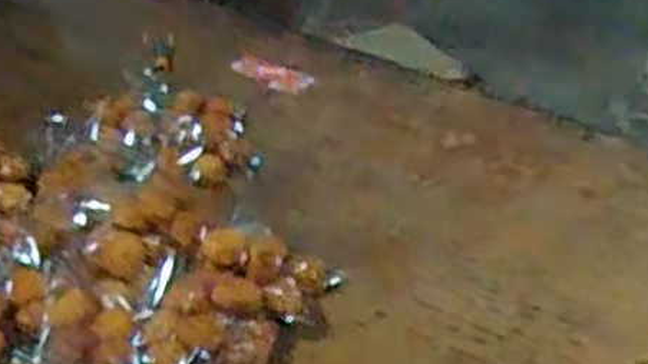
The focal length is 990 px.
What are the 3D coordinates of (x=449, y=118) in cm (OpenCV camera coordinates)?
(17.9, -9.1, 142.1)

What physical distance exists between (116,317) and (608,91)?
2083mm

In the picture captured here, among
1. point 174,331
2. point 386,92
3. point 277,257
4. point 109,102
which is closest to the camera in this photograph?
point 174,331

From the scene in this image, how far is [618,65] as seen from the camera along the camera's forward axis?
9.382ft

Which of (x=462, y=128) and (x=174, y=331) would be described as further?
(x=462, y=128)

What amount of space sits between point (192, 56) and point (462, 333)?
69.9cm

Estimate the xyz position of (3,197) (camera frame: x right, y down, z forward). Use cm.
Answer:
(-36.7, 1.8, 113.1)

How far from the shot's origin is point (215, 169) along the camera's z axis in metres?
1.24

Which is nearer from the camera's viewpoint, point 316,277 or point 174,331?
point 174,331

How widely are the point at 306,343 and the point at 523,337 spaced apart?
0.747ft

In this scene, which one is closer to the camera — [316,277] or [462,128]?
[316,277]

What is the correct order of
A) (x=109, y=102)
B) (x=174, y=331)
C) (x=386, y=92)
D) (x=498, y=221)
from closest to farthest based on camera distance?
(x=174, y=331) < (x=498, y=221) < (x=109, y=102) < (x=386, y=92)

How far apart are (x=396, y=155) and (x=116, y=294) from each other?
45.9cm

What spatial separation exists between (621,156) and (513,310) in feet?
1.20

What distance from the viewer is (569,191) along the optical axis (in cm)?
124.1

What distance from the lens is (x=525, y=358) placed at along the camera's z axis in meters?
1.00

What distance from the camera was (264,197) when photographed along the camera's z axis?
118.9 cm

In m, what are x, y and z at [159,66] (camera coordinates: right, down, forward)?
(-0.238, -0.167, 1.439)

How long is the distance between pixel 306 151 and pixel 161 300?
0.38 metres

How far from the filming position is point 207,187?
1.14 m

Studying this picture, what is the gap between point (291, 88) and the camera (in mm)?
1461

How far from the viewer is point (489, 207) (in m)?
1.21

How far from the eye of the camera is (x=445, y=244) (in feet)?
3.74
